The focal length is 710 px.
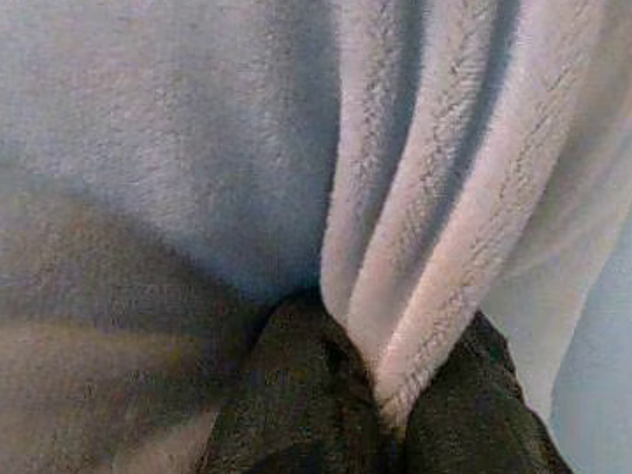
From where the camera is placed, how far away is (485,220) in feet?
0.231

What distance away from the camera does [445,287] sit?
72 millimetres

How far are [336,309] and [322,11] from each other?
0.031 meters

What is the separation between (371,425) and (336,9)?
40 millimetres

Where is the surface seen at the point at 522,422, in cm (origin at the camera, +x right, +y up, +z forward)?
(1.9, -1.7, 6.6)

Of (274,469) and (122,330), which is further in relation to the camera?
(122,330)

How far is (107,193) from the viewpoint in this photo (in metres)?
0.076

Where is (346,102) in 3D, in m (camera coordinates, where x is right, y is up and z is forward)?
(0.003, 0.013, 0.072)

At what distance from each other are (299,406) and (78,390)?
2.7 cm

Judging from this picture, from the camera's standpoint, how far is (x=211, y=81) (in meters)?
0.072

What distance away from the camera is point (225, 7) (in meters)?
0.069

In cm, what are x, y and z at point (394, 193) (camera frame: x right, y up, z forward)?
(0.8, 0.4, 7.3)

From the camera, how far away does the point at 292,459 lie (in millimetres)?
62

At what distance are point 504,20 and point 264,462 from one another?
0.047 metres

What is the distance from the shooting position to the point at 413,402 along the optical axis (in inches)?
2.79

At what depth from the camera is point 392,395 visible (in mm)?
71

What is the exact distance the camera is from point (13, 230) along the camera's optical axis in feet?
0.240

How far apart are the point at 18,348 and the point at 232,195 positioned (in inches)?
1.09
